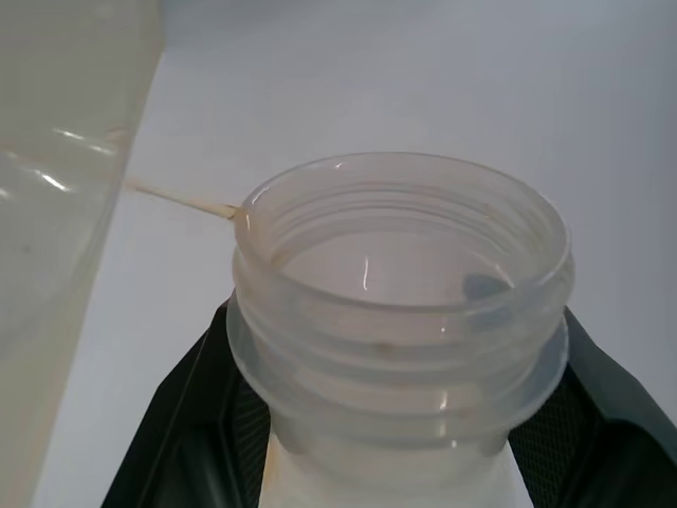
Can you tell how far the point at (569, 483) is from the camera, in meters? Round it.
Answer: 0.06 m.
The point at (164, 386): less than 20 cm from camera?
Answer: Yes
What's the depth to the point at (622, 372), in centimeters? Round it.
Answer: Roughly 6 cm.
